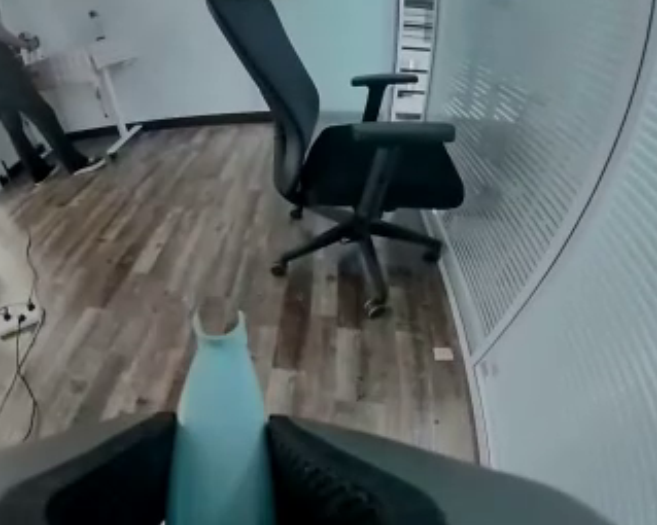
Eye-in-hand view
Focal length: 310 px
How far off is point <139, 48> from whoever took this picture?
195.7 centimetres
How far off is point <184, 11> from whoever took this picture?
183.9 centimetres
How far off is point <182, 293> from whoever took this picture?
115.4 centimetres
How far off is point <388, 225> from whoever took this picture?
129.2 centimetres
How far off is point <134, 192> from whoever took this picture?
171.1 centimetres
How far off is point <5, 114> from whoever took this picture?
135.9 centimetres
